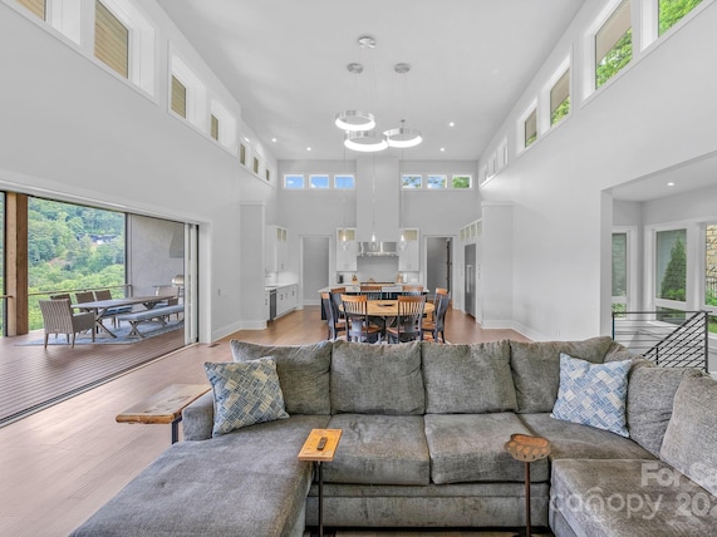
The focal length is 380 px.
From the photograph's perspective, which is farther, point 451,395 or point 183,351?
point 183,351

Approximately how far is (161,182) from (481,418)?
186 inches

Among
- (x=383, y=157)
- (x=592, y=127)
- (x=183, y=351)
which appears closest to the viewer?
(x=592, y=127)

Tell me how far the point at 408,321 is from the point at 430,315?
1.20 metres

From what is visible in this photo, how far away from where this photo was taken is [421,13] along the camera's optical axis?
15.5ft

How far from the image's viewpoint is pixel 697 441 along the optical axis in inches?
64.6

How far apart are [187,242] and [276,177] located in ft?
18.2

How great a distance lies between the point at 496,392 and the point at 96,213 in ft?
35.3

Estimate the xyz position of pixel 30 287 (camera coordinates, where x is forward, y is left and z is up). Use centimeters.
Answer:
(802, 679, -41)

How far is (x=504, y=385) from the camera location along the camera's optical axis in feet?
8.03

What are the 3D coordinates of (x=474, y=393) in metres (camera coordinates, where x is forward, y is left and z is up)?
(2.42, -0.75, -0.81)

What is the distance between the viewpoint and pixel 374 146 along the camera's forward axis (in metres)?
6.45

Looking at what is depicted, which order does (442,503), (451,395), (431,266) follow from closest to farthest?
(442,503) → (451,395) → (431,266)

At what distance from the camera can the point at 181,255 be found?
10.7 meters

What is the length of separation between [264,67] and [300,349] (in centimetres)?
530

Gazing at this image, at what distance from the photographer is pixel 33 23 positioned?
3115 millimetres

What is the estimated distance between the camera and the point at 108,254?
9979mm

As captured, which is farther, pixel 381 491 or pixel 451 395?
pixel 451 395

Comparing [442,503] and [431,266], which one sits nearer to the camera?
[442,503]

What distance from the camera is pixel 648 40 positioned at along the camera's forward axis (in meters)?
3.62

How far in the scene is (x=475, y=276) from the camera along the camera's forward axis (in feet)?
28.8

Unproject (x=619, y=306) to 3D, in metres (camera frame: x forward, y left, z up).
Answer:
(7.52, -5.33, -0.78)

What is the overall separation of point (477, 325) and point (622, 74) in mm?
5420
